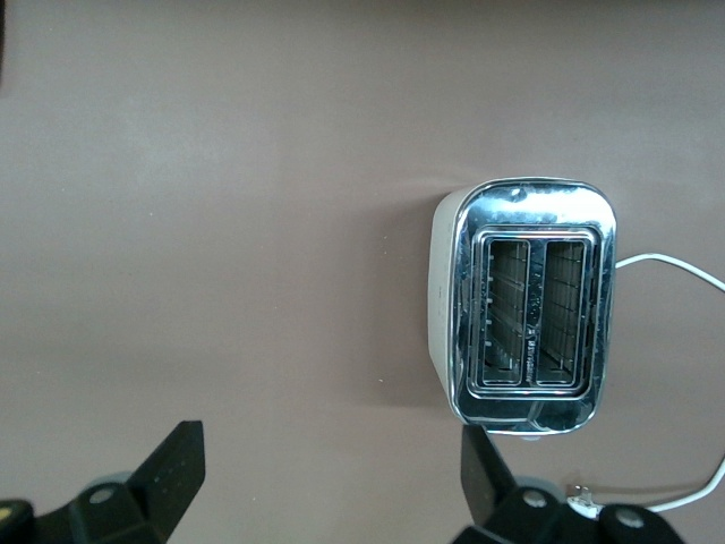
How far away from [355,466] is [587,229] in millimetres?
449

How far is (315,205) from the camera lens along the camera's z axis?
22.86 inches

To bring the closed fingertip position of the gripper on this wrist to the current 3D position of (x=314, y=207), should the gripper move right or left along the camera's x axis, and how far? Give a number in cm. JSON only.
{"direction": "left", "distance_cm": 5.7}

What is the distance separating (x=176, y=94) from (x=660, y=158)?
63.7 cm

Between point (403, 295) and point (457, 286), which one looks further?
point (403, 295)

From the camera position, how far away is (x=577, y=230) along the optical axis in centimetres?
40.0

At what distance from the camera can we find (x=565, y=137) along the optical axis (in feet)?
1.86

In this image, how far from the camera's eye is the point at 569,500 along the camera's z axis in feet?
2.06

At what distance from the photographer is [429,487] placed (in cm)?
63.3

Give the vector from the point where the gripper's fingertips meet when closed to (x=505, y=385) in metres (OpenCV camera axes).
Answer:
(0.147, 0.049, 0.260)

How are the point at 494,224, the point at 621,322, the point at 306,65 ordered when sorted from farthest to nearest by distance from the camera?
the point at 621,322 → the point at 306,65 → the point at 494,224

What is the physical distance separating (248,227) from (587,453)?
57.3cm

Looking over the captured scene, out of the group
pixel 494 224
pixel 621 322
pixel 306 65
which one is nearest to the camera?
pixel 494 224

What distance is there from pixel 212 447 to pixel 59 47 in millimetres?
572

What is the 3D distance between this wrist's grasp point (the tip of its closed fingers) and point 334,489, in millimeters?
536

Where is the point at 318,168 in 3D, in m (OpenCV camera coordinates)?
(-0.061, -0.138, 0.574)

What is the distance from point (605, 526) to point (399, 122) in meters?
0.53

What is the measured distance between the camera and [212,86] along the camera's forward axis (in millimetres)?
562

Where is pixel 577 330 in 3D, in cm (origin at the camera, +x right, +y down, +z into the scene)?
(20.4, 5.4, 42.0)

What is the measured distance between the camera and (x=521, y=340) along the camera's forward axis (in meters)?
0.42

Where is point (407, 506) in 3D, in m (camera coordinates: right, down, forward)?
(0.061, 0.339, 0.637)

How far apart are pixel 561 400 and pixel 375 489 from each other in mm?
334

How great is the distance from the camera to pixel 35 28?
21.86 inches

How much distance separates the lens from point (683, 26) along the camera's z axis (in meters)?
0.55

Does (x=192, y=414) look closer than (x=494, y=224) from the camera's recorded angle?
No

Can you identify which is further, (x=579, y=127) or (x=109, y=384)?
(x=109, y=384)

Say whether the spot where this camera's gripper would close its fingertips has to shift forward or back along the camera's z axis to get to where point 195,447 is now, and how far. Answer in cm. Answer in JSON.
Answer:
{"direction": "back", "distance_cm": 2.0}
